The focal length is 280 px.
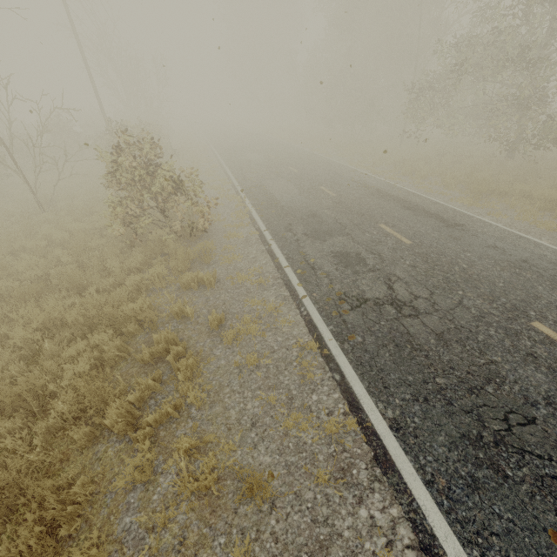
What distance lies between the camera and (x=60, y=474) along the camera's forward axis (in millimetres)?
3742

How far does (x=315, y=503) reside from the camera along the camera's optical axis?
127 inches

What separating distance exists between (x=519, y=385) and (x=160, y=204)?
30.8ft

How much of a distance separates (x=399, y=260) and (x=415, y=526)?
5.49 meters

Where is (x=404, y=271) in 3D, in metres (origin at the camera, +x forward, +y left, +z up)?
(6.72, -3.04, 0.16)

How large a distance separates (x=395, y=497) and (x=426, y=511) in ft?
1.03

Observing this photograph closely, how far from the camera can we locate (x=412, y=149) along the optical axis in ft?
67.4

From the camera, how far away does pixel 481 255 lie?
23.7 ft

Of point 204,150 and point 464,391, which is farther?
point 204,150

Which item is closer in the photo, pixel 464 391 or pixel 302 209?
pixel 464 391

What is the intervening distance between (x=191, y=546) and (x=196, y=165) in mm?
18495

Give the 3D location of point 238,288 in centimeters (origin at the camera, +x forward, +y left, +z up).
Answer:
(693, 101, -25)

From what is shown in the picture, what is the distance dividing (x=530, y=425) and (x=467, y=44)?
49.7ft

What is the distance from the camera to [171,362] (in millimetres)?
4680

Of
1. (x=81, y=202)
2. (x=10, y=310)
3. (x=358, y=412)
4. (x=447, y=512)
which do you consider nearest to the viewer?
(x=447, y=512)

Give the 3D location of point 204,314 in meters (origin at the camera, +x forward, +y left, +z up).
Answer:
(6.14, 1.62, -0.80)

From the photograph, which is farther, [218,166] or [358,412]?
[218,166]

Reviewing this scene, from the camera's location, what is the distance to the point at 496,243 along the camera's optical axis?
7.84 metres

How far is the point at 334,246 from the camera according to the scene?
317 inches

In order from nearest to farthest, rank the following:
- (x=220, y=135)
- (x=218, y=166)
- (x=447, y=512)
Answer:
1. (x=447, y=512)
2. (x=218, y=166)
3. (x=220, y=135)

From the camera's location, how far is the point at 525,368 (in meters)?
4.29

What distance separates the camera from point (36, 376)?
471 centimetres
